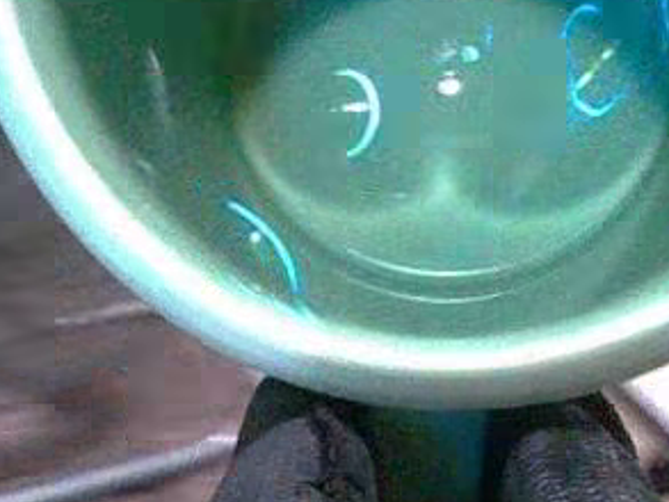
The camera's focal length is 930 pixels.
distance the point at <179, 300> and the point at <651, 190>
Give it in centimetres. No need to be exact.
6 cm

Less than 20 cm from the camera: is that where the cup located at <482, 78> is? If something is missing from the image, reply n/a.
yes

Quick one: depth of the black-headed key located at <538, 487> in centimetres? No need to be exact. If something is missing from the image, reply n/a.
n/a

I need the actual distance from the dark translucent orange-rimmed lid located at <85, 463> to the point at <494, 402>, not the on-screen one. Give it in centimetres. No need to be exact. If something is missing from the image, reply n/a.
n/a

